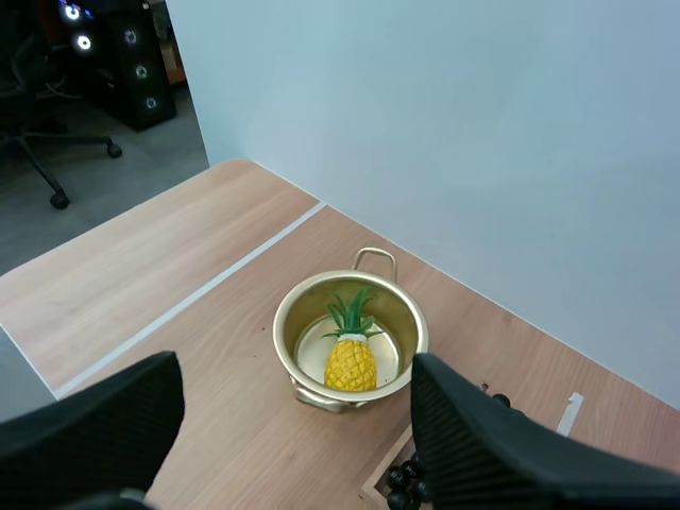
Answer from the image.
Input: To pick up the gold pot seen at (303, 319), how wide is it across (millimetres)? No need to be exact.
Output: 164 mm
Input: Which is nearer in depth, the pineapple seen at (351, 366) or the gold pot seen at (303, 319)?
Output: the pineapple
